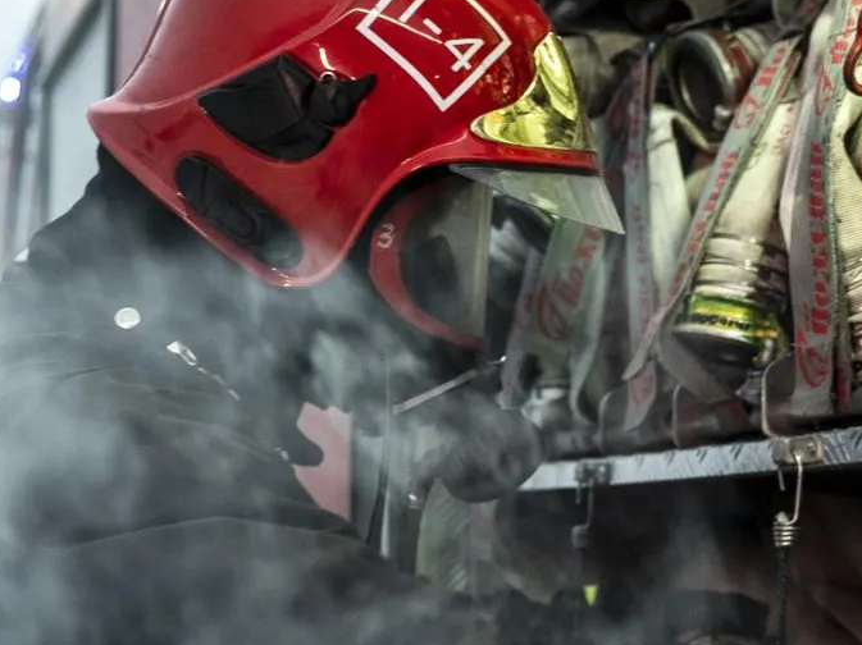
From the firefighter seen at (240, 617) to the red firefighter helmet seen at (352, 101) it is 43 centimetres.
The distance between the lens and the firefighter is 115 centimetres.
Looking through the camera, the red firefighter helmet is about 142 centimetres away.
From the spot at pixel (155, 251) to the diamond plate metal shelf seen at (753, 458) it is 46 centimetres.
